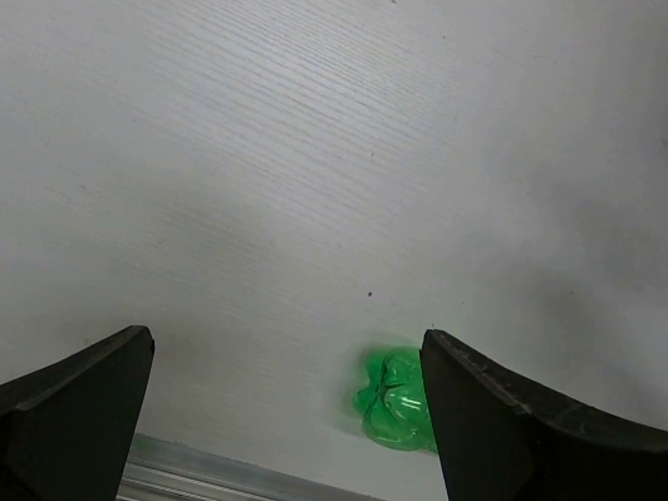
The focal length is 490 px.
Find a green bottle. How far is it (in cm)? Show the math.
Location: (396, 420)
Endpoints: (381, 351), (399, 448)
Size in pixels = √((399 - 381)² + (448 - 351)²) = 99 px
True size ≈ 5.8 cm
Distance from the camera = focal length · true size / size in pixels = 490 · 5.8 / 99 = 28.7 cm
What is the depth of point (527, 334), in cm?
33.9
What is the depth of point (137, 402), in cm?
14.1
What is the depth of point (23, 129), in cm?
25.4
